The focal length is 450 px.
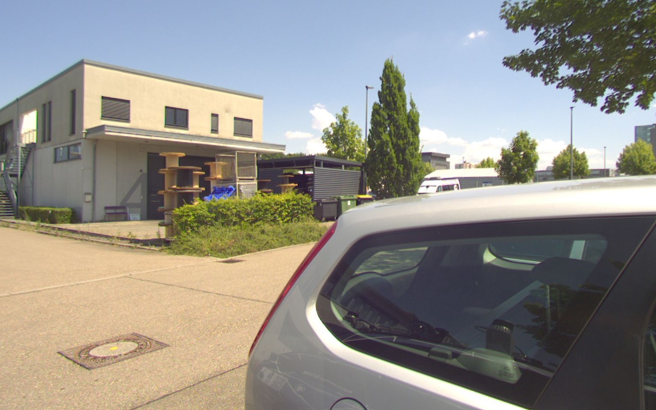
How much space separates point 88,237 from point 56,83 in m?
16.9

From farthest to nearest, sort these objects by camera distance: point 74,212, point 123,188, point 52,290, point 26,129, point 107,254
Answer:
point 26,129 > point 123,188 > point 74,212 > point 107,254 > point 52,290

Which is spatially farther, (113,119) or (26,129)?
(26,129)

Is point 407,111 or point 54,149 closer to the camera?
point 407,111

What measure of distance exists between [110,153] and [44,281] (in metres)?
20.9

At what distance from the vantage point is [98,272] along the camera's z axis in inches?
364

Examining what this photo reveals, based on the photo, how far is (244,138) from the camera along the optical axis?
33880 mm

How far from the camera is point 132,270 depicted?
9517 millimetres

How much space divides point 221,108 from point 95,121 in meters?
8.43

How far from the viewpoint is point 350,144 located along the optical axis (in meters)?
34.1

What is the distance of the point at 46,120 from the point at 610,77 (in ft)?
113

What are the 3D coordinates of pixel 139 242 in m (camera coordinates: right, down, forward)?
(-6.22, 1.19, 15.33)

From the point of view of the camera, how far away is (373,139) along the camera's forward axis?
27331mm

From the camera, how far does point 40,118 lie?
32.8m

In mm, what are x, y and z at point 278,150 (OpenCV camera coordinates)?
(-3481, -3757, 32376)

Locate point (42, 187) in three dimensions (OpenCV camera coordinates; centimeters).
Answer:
(-1997, -123, 3257)

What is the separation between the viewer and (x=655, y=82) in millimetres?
9345

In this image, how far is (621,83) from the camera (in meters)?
8.47

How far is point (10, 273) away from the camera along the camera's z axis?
969 cm

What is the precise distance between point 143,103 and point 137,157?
3.37 metres

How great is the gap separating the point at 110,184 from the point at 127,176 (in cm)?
111

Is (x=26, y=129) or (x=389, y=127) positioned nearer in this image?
(x=389, y=127)

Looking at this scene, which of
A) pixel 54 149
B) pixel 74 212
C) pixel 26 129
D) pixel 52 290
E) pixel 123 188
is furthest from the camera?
pixel 26 129
